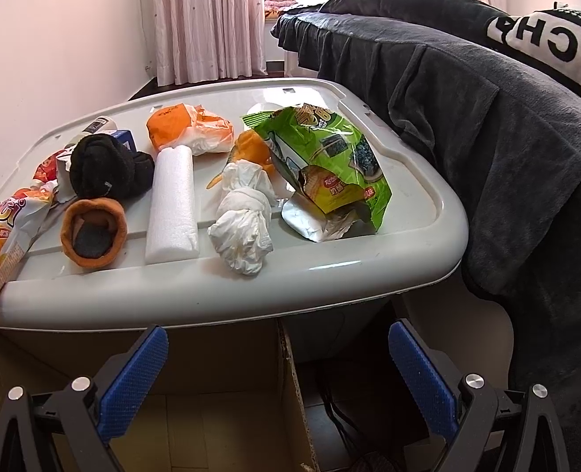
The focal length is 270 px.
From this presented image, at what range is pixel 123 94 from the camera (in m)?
1.23

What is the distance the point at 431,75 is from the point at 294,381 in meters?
0.32

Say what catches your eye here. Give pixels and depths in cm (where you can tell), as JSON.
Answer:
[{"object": "open cardboard box", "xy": [213, 439], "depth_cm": 33.5}, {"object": "orange sock roll", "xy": [94, 226], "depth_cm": 15.4}, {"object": "green snack bag", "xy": [328, 160], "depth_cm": 17.0}, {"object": "dark blanket", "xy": [519, 142]}, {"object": "grey plastic lid", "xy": [421, 191], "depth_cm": 23.4}, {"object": "black sock ball", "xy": [107, 168], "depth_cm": 16.2}]

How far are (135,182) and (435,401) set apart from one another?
243mm

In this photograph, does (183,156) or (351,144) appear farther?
(183,156)

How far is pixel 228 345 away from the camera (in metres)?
0.23

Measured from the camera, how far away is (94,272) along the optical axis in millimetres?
151

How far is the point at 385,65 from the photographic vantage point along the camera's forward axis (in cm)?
31.8

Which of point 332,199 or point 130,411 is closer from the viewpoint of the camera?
point 130,411

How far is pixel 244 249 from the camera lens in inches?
5.67

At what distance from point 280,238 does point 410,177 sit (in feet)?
0.51

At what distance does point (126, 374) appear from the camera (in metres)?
0.07

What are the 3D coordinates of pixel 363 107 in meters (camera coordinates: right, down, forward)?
(0.108, -0.188, 0.357)

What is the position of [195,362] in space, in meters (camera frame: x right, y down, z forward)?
(-0.103, 0.139, 0.263)

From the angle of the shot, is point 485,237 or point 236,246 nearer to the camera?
point 236,246

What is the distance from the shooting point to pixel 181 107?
257 millimetres

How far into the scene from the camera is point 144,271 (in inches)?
6.03

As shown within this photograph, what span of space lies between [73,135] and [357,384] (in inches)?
26.74
